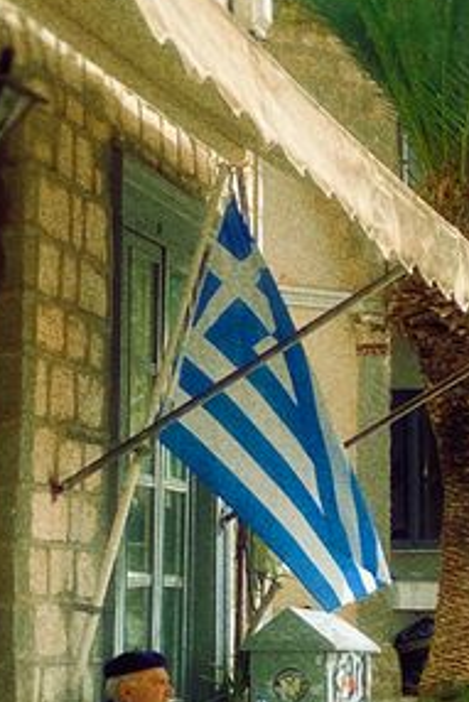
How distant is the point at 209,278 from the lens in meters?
7.18

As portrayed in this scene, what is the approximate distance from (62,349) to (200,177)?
4.85ft

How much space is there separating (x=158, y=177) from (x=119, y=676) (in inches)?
64.6

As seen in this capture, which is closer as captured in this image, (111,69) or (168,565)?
(111,69)

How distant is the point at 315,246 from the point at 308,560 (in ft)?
4.32

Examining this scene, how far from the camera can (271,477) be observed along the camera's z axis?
735cm

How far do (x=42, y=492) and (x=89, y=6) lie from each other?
4.92 feet

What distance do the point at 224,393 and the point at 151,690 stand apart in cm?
109

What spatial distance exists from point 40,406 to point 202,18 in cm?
152

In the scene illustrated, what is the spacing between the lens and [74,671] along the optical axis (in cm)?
638

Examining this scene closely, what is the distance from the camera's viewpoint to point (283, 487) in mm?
7399

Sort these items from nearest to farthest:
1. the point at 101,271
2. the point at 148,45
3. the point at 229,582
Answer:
the point at 148,45, the point at 101,271, the point at 229,582

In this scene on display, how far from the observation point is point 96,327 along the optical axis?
6.67 meters

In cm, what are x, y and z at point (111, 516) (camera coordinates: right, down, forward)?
(-35, 48, 675)

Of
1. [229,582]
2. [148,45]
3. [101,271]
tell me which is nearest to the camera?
[148,45]

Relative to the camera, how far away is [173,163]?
7434 millimetres

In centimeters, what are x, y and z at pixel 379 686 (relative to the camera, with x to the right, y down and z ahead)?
(53, 122, 847)

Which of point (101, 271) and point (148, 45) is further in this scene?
point (101, 271)

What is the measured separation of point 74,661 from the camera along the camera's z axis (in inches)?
251

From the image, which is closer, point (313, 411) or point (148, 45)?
point (148, 45)

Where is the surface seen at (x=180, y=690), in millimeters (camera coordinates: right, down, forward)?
(-182, 1138, 7810)

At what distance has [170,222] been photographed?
292 inches

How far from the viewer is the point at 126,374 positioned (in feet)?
22.8
